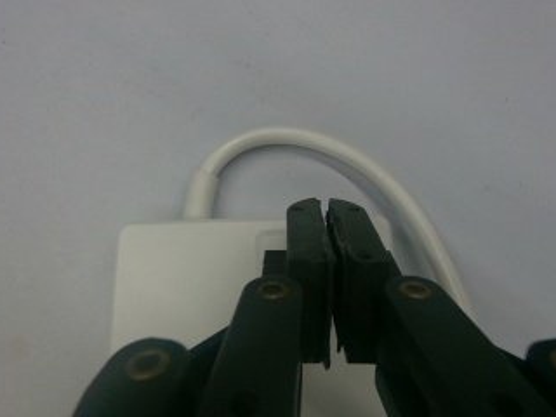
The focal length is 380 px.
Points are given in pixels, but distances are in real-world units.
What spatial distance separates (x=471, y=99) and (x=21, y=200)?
0.600 ft

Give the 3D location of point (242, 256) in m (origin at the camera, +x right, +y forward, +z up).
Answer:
(-0.010, 0.113, -0.014)

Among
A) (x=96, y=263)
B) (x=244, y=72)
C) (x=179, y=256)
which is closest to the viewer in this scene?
(x=179, y=256)

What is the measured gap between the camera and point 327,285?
0.074 meters

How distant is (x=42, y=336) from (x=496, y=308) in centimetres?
15.9

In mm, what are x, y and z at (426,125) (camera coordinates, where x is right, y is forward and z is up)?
(61, 153, 34)

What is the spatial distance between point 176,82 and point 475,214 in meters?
0.131

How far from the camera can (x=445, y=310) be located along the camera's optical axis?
6.1 centimetres

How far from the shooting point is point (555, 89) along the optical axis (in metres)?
0.158

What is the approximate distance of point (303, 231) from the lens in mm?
86

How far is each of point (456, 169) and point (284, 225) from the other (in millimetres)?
82

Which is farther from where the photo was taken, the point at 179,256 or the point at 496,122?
the point at 496,122

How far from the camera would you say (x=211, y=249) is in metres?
0.114

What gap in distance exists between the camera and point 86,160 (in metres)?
0.147

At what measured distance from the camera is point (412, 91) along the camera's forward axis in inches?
6.18

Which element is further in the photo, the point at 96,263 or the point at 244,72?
the point at 244,72

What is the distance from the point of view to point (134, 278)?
0.113m
